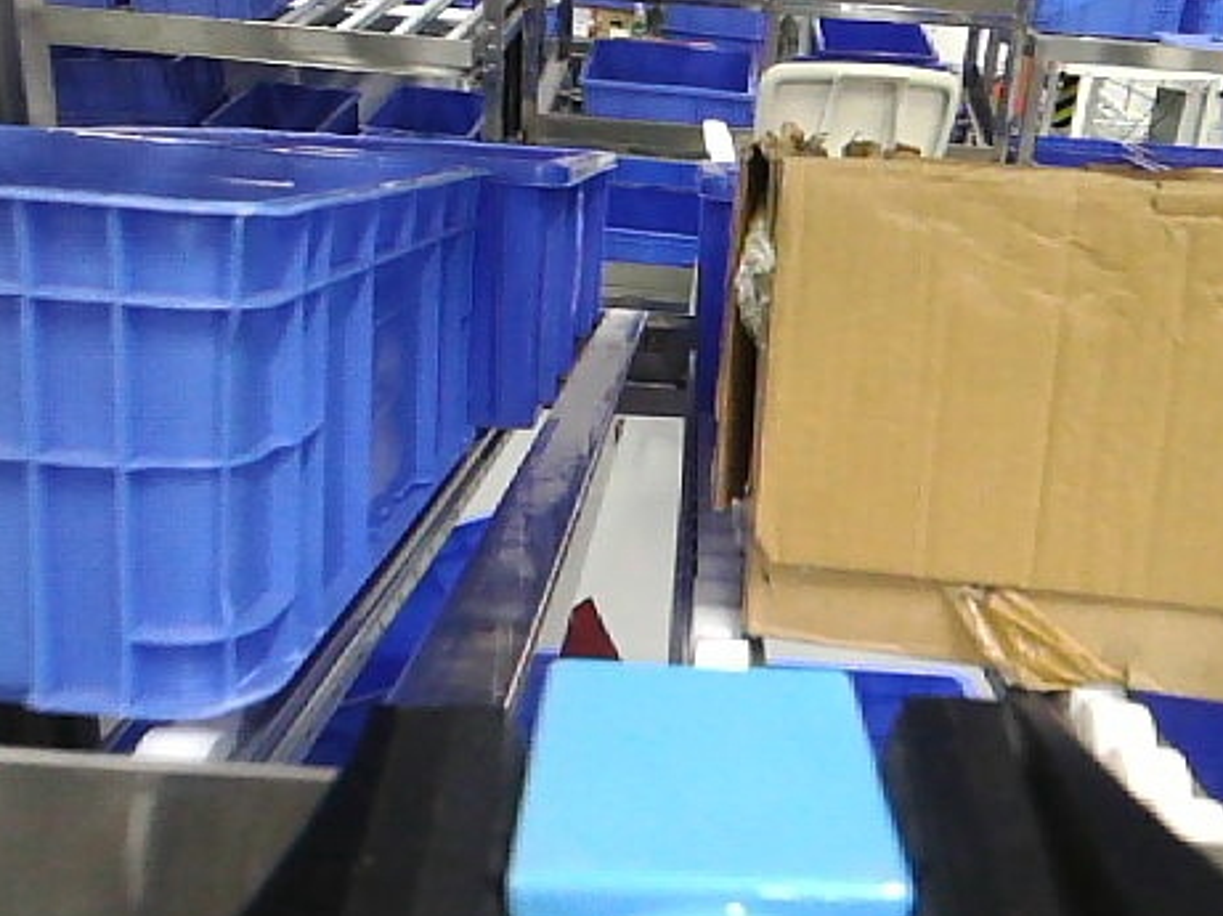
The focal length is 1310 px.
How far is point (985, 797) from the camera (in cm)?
9.8
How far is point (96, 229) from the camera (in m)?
0.369
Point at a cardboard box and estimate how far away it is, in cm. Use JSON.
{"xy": [1147, 410], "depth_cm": 47.6}
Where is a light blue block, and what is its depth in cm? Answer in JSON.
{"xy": [704, 858], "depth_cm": 9.3}
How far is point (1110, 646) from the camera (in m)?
0.502
